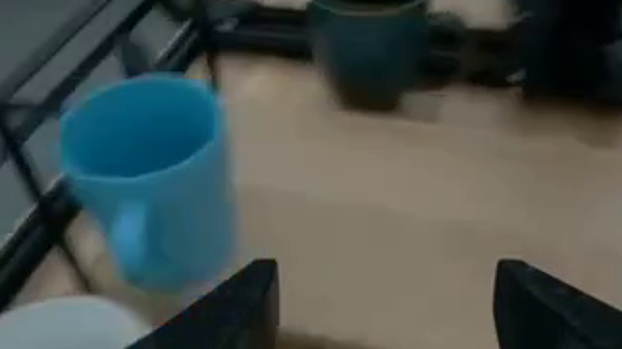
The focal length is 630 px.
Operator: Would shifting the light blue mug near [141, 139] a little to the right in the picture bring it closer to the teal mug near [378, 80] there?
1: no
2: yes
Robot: 2
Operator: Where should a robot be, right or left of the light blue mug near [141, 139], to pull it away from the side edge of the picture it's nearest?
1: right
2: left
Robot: 1
